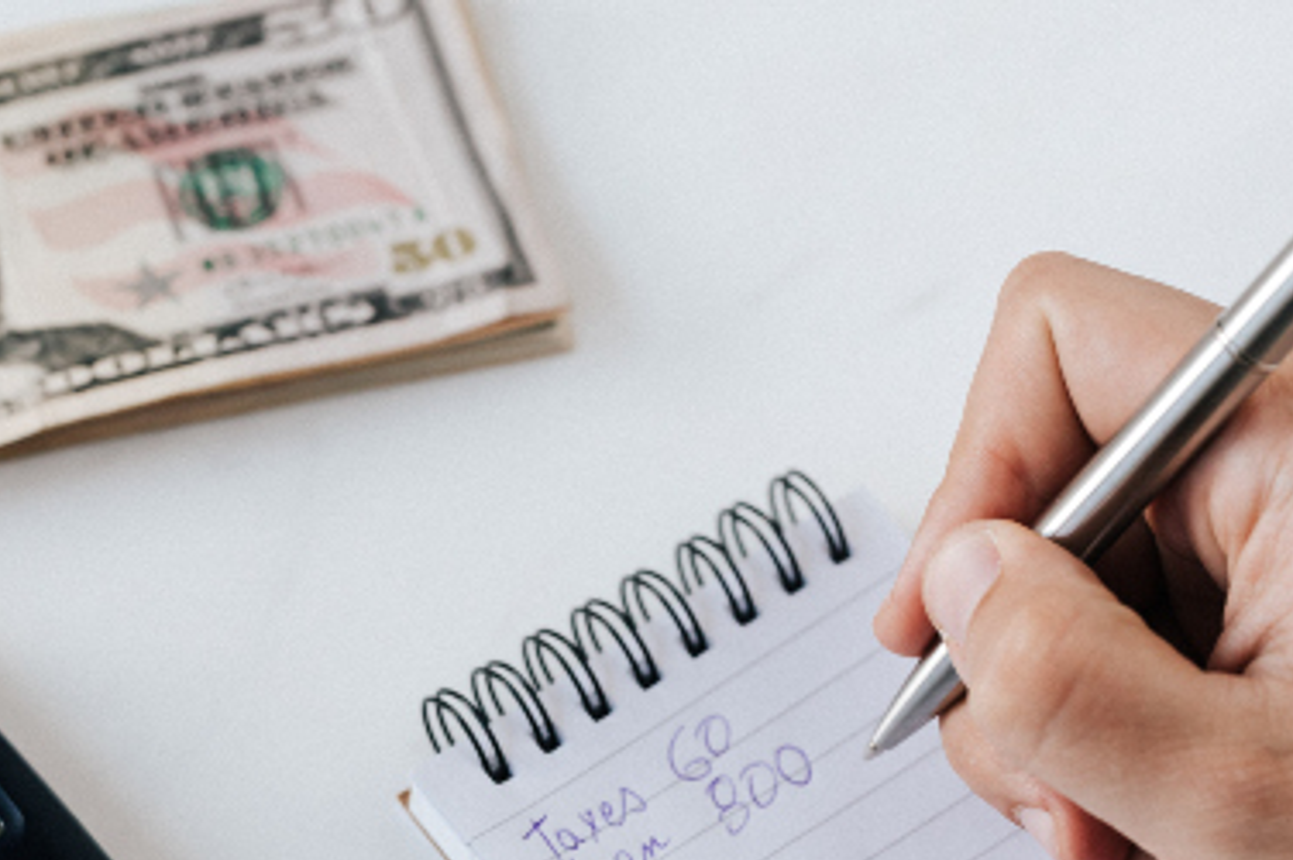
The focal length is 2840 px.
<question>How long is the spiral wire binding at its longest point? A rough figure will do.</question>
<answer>7 cm</answer>
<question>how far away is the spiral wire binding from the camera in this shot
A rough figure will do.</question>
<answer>42 cm</answer>
